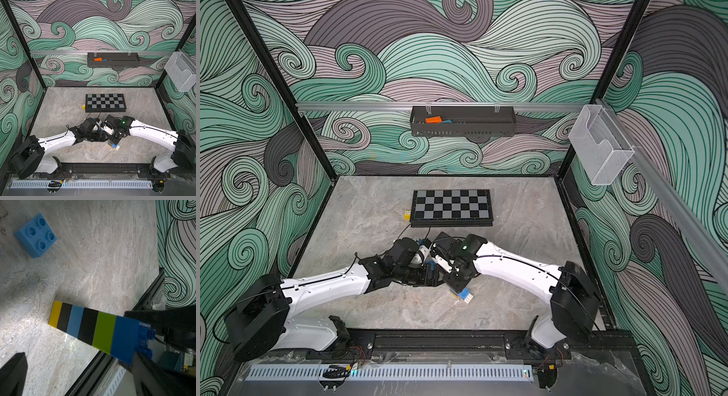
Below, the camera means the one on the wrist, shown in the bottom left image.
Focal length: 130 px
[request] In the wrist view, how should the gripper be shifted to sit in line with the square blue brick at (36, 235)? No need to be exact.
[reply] 5 cm left / 7 cm up
